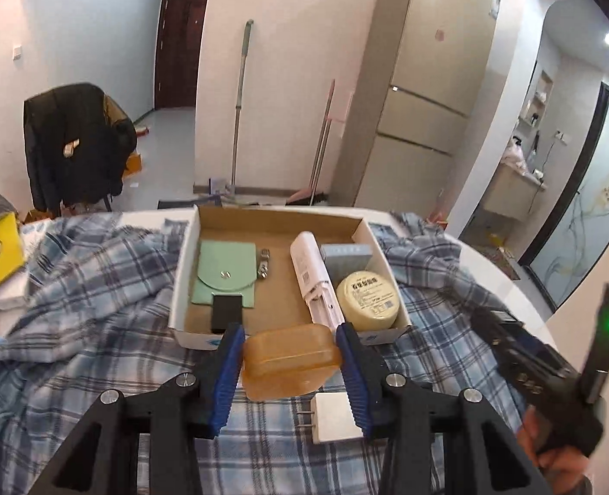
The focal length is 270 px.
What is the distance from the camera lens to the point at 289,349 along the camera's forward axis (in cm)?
9.9

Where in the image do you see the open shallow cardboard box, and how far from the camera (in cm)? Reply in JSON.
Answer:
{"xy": [277, 221], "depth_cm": 36.4}

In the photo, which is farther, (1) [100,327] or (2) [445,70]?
(2) [445,70]

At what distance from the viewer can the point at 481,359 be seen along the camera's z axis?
0.285 metres

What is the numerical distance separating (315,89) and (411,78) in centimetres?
62.2

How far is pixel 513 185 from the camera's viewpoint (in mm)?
1493

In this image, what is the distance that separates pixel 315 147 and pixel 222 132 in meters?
0.600

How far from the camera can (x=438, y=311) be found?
1.117 ft

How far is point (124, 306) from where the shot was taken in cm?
23.7

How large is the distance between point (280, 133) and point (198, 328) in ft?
5.044

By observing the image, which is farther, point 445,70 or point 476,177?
point 476,177

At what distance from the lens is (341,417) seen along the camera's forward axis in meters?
0.192

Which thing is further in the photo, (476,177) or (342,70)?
(476,177)

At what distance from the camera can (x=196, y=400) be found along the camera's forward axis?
64mm

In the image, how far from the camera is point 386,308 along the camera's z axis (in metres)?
0.261

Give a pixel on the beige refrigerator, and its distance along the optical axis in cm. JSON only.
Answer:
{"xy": [433, 97], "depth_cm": 103.9}

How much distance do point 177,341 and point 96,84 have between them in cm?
288.8

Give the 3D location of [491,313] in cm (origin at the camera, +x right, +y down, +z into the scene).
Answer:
(17.1, 5.7, 19.2)

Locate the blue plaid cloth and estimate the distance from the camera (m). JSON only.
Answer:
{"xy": [87, 357], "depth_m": 0.171}

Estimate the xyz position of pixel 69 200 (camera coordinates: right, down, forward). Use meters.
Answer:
(-1.239, -0.273, 0.982)
